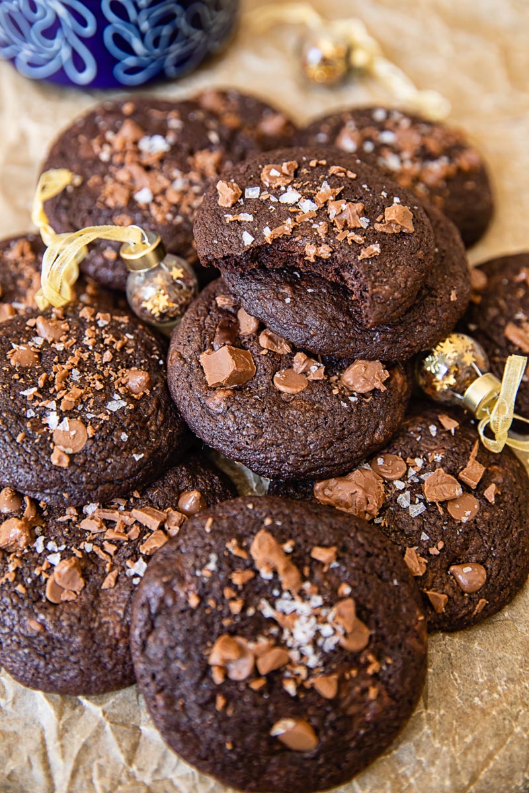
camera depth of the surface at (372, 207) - 29 cm
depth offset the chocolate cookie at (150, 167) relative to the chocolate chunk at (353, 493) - 5 cm
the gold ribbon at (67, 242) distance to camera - 30 cm
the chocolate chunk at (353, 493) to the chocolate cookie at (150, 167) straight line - 13 cm
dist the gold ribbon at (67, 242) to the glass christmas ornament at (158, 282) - 3 cm
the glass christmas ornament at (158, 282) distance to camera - 31 cm
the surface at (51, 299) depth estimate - 30 cm
